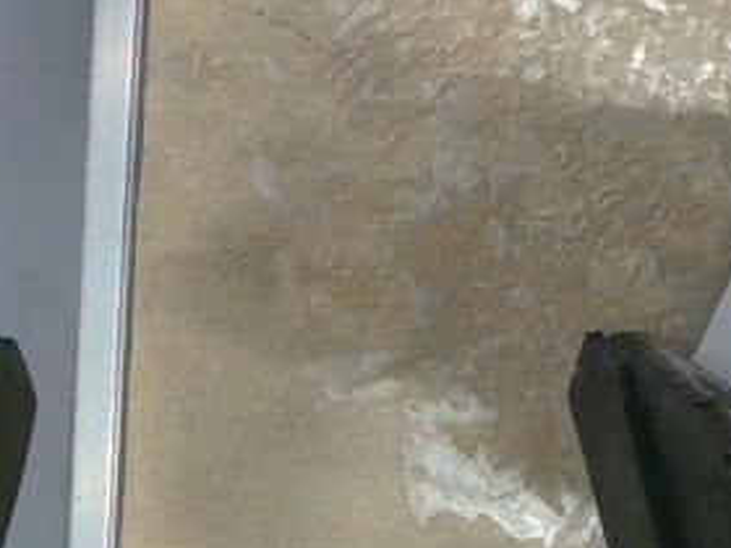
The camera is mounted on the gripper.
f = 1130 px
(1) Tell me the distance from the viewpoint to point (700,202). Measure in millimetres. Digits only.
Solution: 144
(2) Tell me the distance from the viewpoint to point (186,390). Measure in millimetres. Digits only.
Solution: 182
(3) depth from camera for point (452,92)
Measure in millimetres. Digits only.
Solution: 155
